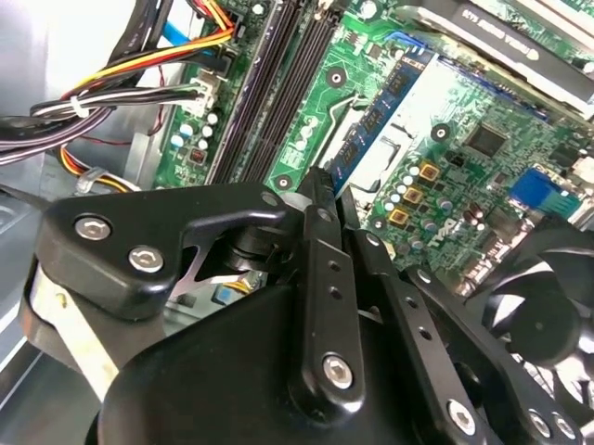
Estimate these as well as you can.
The spot at [189, 113] — depth?
[A] 0.110 meters [B] 0.224 meters
-> [B] 0.224 meters
Estimate the true distance between the spot at [504, 30] and the spot at [387, 267].
[A] 0.106 meters [B] 0.058 meters [C] 0.194 meters
-> [A] 0.106 meters
From the camera's point of view, is the spot at [177, 284] or the spot at [504, 30] farther away?
[A] the spot at [504, 30] [B] the spot at [177, 284]
-> [A] the spot at [504, 30]
From where this photo was taken, how far away is the spot at [387, 267]?
[A] 0.117 meters [B] 0.285 meters [C] 0.183 meters
-> [A] 0.117 meters
Which is closer to where the photo was taken from, the spot at [179, 304] or the spot at [437, 175]?
[A] the spot at [437, 175] [B] the spot at [179, 304]
-> [A] the spot at [437, 175]
Give me the depth of the spot at [415, 105].
[A] 0.557 meters [B] 0.878 meters [C] 0.225 meters [D] 0.354 meters
-> [C] 0.225 meters
